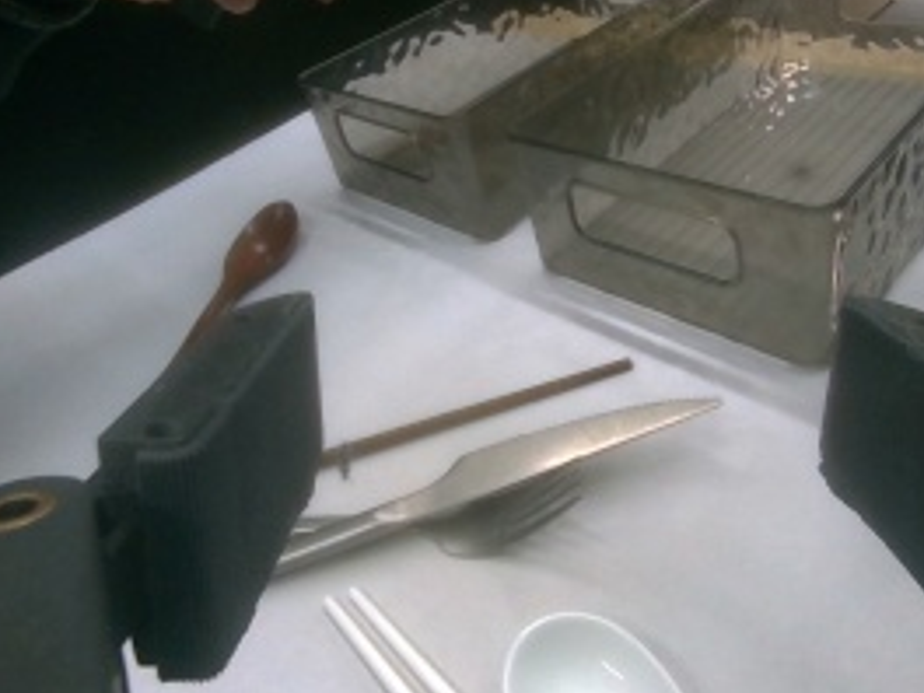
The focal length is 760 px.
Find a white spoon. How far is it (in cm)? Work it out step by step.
Position in the image: (579, 663)
Endpoints: (509, 659), (656, 659)
Size in pixels = 656 - 509 = 147 px
Real size ≈ 4.0 cm
Distance from the camera = focal length · real size / size in pixels = 760 · 4.0 / 147 = 20.7 cm
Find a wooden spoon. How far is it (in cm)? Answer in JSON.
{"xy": [264, 243], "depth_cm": 43.9}
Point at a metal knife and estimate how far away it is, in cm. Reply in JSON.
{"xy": [491, 470], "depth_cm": 27.1}
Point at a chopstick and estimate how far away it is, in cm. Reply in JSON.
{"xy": [393, 659], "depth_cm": 24.0}
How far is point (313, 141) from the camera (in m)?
0.571
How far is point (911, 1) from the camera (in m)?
0.434
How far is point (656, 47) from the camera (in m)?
0.399
